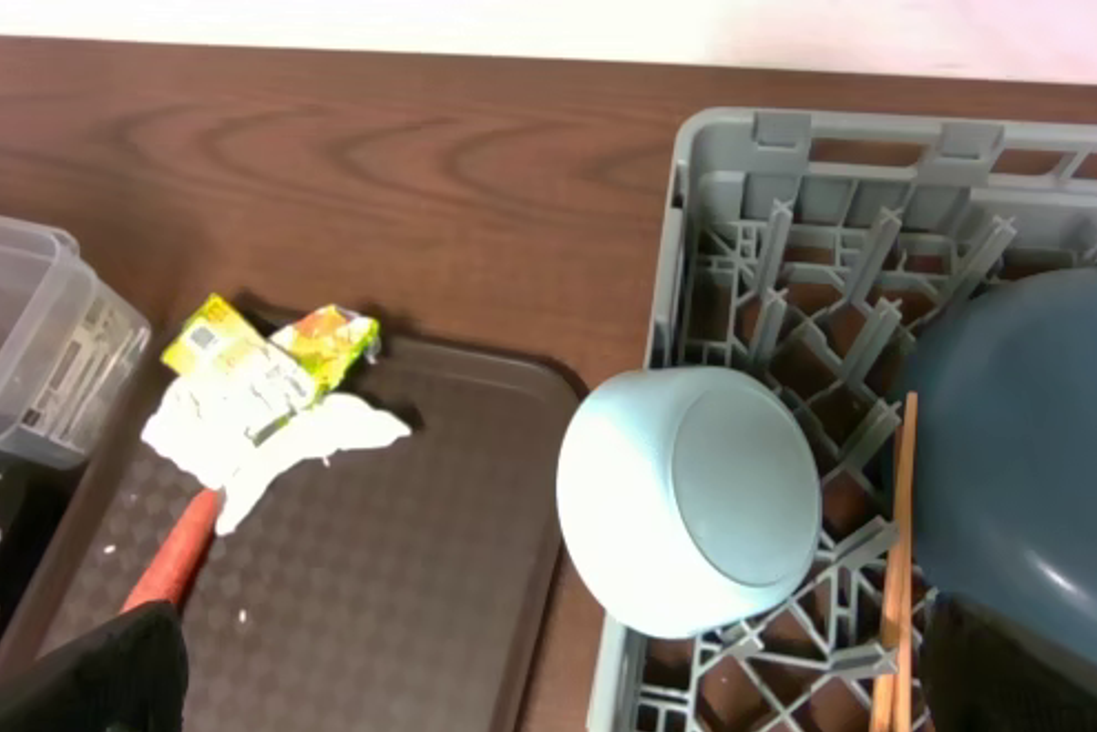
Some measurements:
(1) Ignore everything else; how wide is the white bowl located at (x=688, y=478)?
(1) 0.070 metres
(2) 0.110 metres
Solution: 2
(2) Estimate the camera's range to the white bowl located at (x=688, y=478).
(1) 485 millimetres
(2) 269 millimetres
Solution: 2
